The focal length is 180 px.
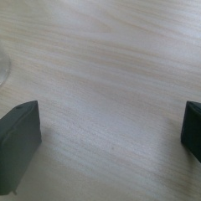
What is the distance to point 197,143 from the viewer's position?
85 mm

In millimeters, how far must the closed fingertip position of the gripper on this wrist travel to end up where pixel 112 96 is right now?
21

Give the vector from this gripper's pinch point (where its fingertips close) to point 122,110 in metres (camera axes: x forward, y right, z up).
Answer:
(0.013, 0.010, 0.000)

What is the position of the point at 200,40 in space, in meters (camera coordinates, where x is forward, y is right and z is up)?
(0.156, 0.085, 0.051)

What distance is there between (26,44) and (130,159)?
0.124m

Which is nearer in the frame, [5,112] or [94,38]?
[5,112]

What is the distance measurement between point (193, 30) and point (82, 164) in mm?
146

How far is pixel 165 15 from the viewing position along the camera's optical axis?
0.171 metres

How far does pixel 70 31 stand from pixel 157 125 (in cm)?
10.8

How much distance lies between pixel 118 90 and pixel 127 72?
0.71 inches

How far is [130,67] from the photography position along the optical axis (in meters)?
0.142

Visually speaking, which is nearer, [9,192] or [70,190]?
[9,192]

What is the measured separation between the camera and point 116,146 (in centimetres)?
11.4

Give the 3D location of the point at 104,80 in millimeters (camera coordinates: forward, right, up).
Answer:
(136, 3, 15)

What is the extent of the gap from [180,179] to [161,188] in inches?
0.49

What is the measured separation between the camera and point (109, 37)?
0.515 ft

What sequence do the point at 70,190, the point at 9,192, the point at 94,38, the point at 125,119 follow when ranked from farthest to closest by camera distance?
the point at 94,38
the point at 125,119
the point at 70,190
the point at 9,192

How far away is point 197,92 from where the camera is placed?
0.133m

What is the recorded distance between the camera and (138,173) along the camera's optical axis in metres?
0.107

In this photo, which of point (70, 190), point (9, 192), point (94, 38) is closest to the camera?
point (9, 192)

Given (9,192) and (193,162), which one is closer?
(9,192)

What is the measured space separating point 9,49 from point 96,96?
8.6cm

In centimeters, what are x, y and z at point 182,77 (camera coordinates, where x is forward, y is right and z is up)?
(13.8, 6.1, 1.7)

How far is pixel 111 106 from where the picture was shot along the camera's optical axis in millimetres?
127

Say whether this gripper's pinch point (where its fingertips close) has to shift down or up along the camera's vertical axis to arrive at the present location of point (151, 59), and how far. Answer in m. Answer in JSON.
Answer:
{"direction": "up", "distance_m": 0.040}

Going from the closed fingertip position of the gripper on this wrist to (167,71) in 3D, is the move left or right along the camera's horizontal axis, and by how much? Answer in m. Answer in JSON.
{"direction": "right", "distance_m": 0.046}

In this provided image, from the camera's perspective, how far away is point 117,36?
6.21 inches
